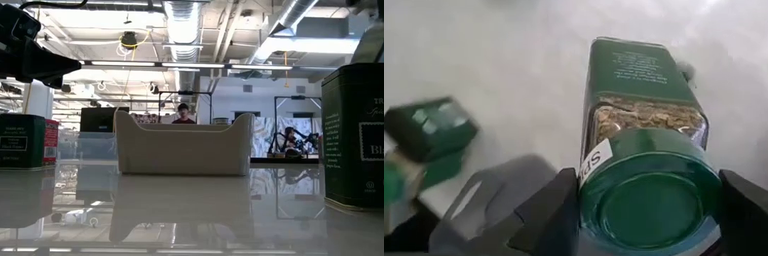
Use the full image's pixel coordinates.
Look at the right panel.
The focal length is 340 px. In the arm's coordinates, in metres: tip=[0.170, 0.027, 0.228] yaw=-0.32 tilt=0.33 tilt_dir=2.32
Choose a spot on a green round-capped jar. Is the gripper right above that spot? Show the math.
Green round-capped jar: at (644, 146)
Going straight down, the gripper lands at: (649, 184)
Gap right in the image ≈ 0.002 m
Gap up in the image ≈ 0.017 m
Image right, in the arm's axes = (cos(yaw), sin(yaw)) = (cos(-0.32), sin(-0.32)) = (0.949, -0.315)
Image up, in the arm's axes = (-sin(yaw), cos(yaw)) = (0.315, 0.949)
Move = gap right × image right + gap up × image up = 0.002 × (0.949, -0.315) + 0.017 × (0.315, 0.949) = (0.007, 0.016) m
Goal = tip + move = (0.170, 0.027) + (0.007, 0.016) = (0.177, 0.043) m
Distance to move = √(0.007² + 0.016²) = 0.017 m
Lined up (within 0.02 m)? 0.017 < 0.02, so yes
